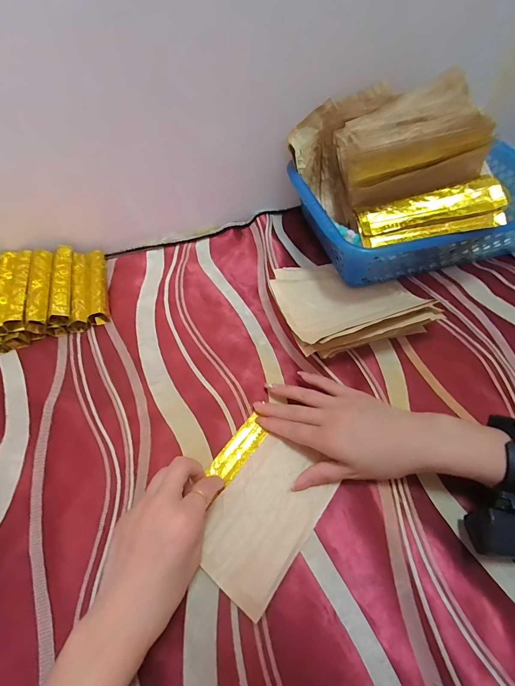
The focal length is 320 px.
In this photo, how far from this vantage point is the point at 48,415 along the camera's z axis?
1.185 ft

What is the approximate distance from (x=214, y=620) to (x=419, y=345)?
13.15 inches

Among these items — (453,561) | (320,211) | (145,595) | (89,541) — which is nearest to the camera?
(145,595)

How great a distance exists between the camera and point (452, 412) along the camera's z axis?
1.102 feet

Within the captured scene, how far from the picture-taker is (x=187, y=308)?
441 millimetres

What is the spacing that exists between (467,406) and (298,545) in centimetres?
21.9

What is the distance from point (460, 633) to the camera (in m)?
0.237

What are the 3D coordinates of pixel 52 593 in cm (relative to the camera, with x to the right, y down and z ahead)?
(-17.1, 20.9, 27.1)

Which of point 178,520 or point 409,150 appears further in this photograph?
point 409,150

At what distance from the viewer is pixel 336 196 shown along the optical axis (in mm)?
459

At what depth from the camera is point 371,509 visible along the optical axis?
290mm

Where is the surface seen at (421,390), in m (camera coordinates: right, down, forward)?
(0.178, 0.052, 0.352)

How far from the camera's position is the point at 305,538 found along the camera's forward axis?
28.2 centimetres

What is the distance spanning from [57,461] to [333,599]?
0.946ft

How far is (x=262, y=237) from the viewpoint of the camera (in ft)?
1.630

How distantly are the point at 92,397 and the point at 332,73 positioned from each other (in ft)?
2.151

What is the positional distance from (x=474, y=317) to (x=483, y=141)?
0.193 meters

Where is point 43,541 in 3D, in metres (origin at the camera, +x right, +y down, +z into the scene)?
(-0.194, 0.179, 0.292)

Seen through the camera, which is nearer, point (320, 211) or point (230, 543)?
point (230, 543)

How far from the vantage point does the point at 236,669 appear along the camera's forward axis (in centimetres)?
23.8

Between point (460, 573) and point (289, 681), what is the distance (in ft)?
0.502

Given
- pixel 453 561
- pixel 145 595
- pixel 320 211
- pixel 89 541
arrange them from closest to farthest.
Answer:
pixel 145 595
pixel 453 561
pixel 89 541
pixel 320 211

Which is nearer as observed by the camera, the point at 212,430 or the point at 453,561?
the point at 453,561
